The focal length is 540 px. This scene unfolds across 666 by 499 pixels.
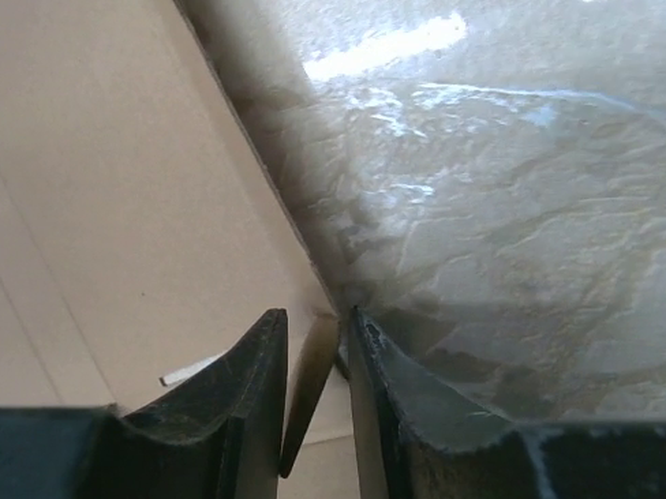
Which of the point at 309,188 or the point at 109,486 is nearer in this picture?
the point at 109,486

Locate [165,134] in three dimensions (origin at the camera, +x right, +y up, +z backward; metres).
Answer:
(-0.054, 0.037, -0.171)

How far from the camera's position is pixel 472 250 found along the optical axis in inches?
5.04

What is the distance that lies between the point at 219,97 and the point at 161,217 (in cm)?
5.0

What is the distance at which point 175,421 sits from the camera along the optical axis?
0.072 m

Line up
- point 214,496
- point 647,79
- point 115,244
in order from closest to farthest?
1. point 214,496
2. point 647,79
3. point 115,244

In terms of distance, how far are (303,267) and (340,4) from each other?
71 millimetres

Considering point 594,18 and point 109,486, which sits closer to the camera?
point 109,486

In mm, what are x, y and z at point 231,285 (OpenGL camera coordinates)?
(-33, -12, -175)

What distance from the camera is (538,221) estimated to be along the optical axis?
0.388 feet

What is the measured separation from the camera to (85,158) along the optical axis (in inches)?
7.64

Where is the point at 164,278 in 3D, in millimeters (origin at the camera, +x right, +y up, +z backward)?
(-60, -10, -190)

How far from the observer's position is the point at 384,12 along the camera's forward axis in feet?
0.405

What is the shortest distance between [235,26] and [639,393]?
135 mm

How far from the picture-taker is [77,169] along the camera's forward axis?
0.649 ft

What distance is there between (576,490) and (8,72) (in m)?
0.236

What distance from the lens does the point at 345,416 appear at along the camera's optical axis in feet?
0.543

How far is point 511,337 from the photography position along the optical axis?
12.9 cm

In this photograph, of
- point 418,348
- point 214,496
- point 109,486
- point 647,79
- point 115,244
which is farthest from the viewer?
point 115,244

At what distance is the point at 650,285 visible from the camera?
11.0 cm

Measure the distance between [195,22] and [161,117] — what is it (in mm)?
33

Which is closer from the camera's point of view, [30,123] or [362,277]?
[362,277]

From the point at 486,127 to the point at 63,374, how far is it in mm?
212
